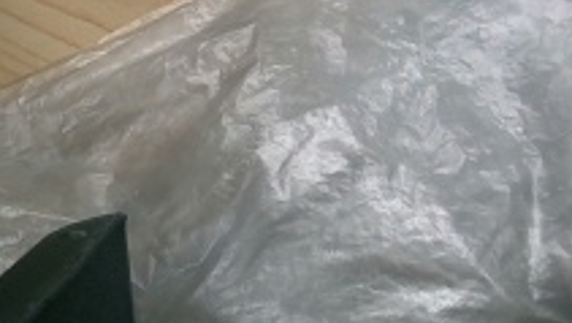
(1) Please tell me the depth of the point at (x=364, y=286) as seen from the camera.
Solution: About 106 millimetres.
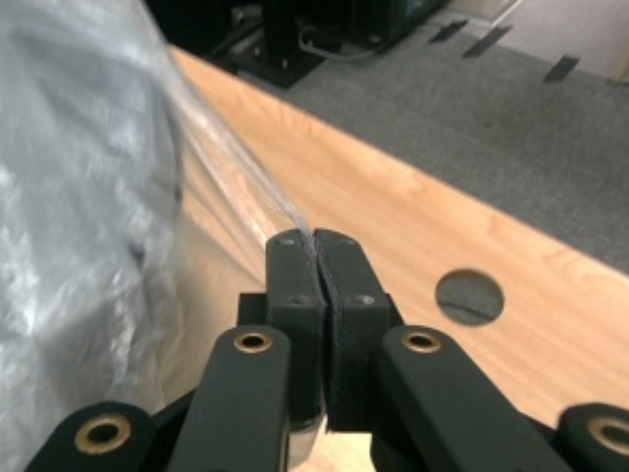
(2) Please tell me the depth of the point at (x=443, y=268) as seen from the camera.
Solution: About 381 millimetres.
